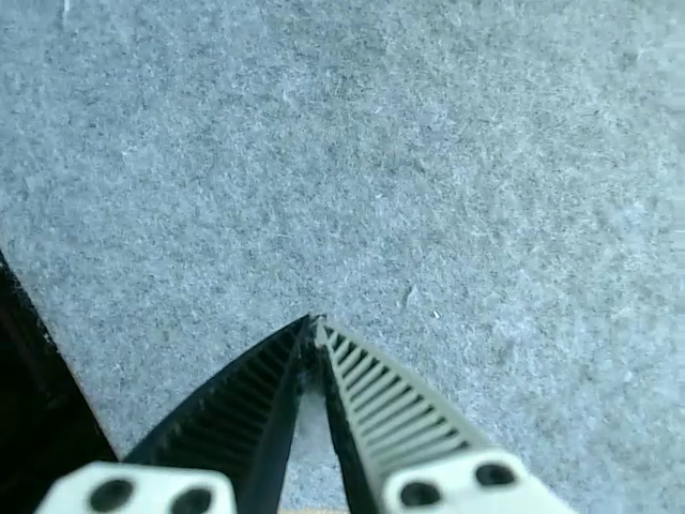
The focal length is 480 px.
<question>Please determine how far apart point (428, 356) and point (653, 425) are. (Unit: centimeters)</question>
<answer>10.6 cm.</answer>
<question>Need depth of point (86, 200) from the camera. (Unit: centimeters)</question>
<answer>19.7 cm.</answer>
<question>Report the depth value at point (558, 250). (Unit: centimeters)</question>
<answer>20.2 cm.</answer>
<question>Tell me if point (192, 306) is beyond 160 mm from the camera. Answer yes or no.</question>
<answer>Yes.</answer>
